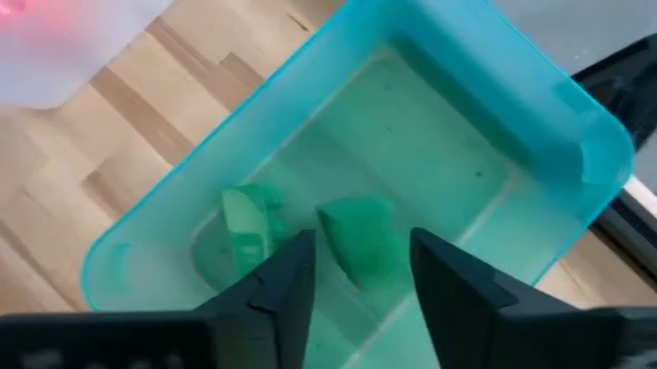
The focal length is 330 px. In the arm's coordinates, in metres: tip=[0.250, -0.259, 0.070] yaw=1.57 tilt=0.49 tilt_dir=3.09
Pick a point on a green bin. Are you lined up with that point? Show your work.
Green bin: pixel (555, 113)
Where the gripper would land: (351, 236)
Offset right in the picture ≈ 0.088 m
Offset up in the picture ≈ 0.055 m
Picture right, in the arm's axes = (cos(yaw), sin(yaw)) = (cos(1.57), sin(1.57)) = (0.001, 1.000)
Picture up, in the arm's axes = (-sin(yaw), cos(yaw)) = (-1.000, 0.001)
Move = offset right · picture right + offset up · picture up = 0.088 · (0.001, 1.000) + 0.055 · (-1.000, 0.001) = (-0.055, 0.088) m
Target = tip + move = (0.250, -0.259) + (-0.055, 0.088) = (0.195, -0.171) m
Length of the move = √((-0.055)² + 0.088²) = 0.104 m
Lined up (within 0.02 m)? 0.104 ≥ 0.02, so no
